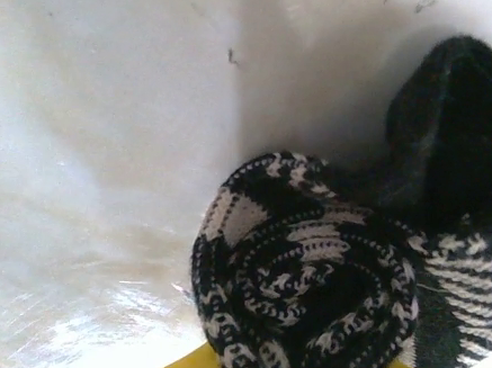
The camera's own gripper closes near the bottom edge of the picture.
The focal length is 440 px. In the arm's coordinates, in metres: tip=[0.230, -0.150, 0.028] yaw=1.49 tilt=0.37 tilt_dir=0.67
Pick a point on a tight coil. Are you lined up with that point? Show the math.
Tight coil: pixel (301, 314)
Going straight down, the gripper lands at: (272, 292)
Offset right in the picture ≈ 0.000 m
Offset up in the picture ≈ 0.020 m (measured parallel to the ground, though from here the point appears below the landing spot)
Picture right, in the arm's axes = (cos(yaw), sin(yaw)) = (cos(1.49), sin(1.49)) = (0.081, 0.997)
Picture up, in the arm's axes = (-sin(yaw), cos(yaw)) = (-0.997, 0.081)
Move = offset right · picture right + offset up · picture up = 0.000 · (0.081, 0.997) + 0.020 · (-0.997, 0.081) = (-0.020, 0.002) m
Goal = tip + move = (0.230, -0.150) + (-0.020, 0.002) = (0.210, -0.148) m
Length of the move = √((-0.020)² + 0.002²) = 0.02010 m
Lined up (within 0.02 m)? 0.02010 ≥ 0.02, so no
